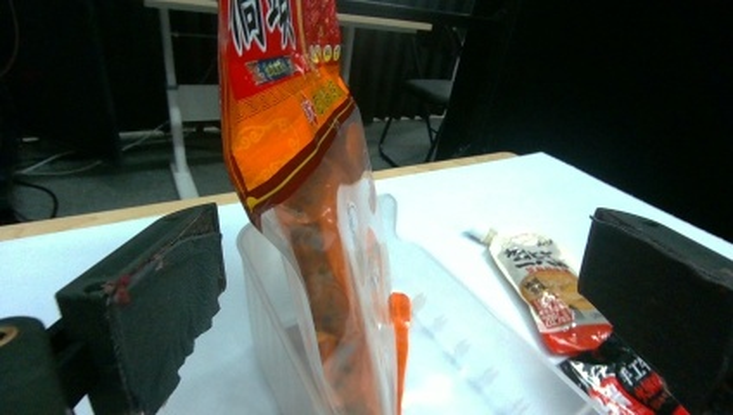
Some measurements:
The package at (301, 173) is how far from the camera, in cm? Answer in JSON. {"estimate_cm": 10.9}
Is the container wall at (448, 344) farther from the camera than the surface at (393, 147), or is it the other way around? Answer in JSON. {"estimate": "surface at (393, 147)"}
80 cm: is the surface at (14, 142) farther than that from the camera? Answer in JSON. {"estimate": true}
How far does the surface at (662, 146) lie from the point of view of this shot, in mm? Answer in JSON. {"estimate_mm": 1028}
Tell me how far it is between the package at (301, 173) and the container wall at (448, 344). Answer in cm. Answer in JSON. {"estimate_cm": 21.7}
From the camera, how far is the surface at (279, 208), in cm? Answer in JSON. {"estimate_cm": 10.0}
